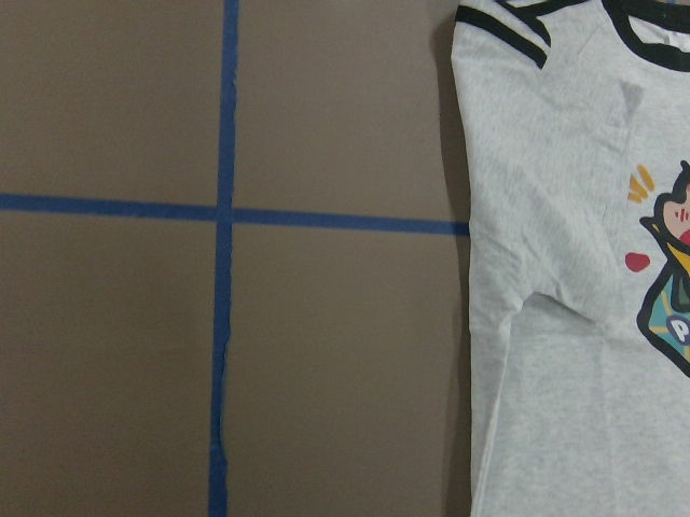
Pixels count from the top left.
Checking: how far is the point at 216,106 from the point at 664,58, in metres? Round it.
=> Approximately 0.39 m.
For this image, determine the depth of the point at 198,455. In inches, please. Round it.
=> Close to 11 in.
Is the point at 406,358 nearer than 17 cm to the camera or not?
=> No.
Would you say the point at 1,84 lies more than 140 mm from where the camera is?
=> Yes.
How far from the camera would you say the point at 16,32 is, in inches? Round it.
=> I'd say 12 in.
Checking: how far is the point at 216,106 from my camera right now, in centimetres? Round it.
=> I'd say 32 cm.
